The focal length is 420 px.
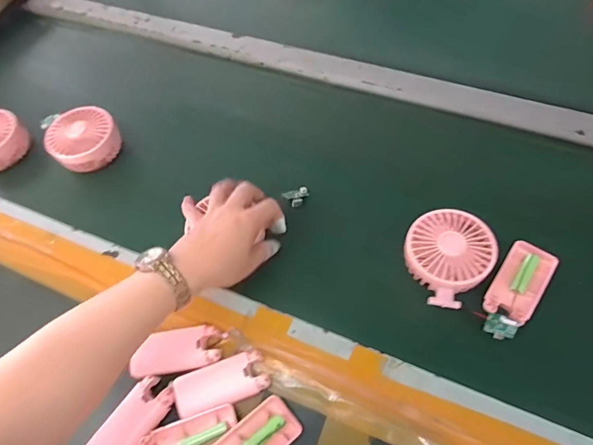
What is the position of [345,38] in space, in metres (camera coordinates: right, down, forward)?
(0.093, -0.354, 0.830)

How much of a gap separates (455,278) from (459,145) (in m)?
0.252

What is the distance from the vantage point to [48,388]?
293 millimetres

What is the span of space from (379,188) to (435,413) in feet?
1.139

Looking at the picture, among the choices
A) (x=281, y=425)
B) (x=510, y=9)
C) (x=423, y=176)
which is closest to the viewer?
(x=281, y=425)

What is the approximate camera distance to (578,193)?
52.6cm

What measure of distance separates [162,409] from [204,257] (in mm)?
163

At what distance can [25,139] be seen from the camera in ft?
1.945

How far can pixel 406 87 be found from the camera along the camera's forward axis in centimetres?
60.2

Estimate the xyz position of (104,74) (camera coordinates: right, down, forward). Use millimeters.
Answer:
(-309, -235, 682)

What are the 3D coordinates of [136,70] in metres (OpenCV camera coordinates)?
(-0.252, -0.236, 0.668)

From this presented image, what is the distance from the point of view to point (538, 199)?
1.797ft

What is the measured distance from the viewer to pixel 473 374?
579 millimetres

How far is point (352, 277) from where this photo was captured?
0.643 m

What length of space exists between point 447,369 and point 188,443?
1.272 ft

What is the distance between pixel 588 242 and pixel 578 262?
2.7cm

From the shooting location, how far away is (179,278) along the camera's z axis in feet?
1.182

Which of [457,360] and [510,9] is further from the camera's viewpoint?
[510,9]

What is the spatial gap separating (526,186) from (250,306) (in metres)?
0.391

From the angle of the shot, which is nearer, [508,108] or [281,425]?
[281,425]

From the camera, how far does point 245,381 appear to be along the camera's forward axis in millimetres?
407

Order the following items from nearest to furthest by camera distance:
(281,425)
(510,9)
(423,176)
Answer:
(281,425) → (423,176) → (510,9)

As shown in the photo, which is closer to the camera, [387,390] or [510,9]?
[387,390]
